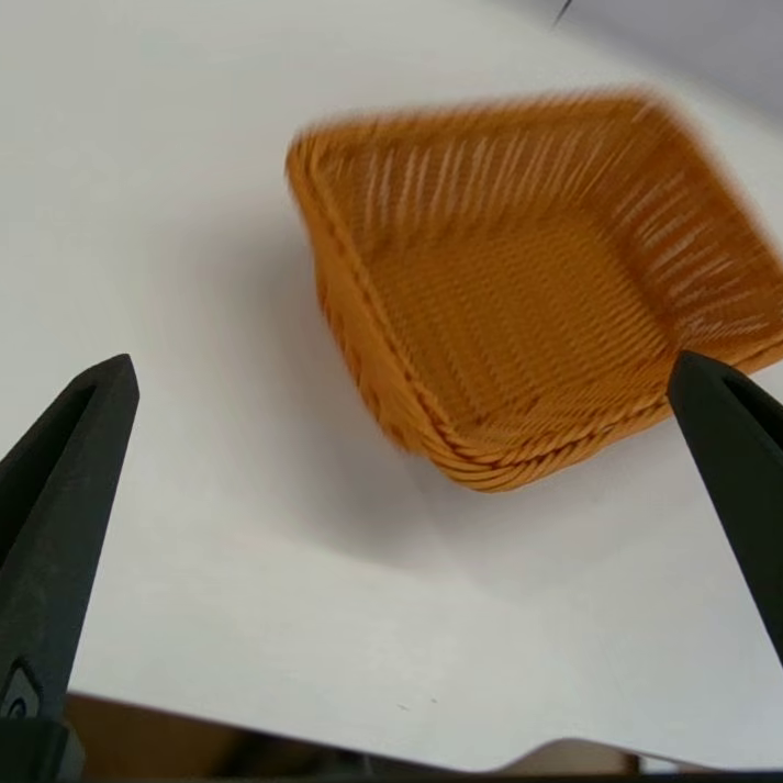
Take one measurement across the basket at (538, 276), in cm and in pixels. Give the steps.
Real span ≈ 18.9 cm
Opposite edges: (464, 108), (628, 436)
Span in pixels = sqrt((628 - 464)^2 + (436 - 108)^2) = 367 px
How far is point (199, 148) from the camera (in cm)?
38.6
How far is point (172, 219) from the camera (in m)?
0.366
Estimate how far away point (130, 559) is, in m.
0.305
